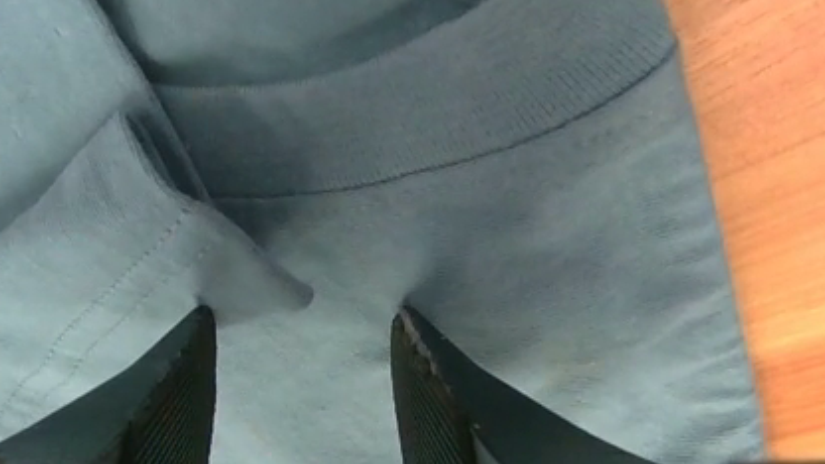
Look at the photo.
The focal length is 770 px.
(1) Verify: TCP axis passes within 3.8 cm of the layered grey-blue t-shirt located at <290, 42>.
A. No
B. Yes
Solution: A
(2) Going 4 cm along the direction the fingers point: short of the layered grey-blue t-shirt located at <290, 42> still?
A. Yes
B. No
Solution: B
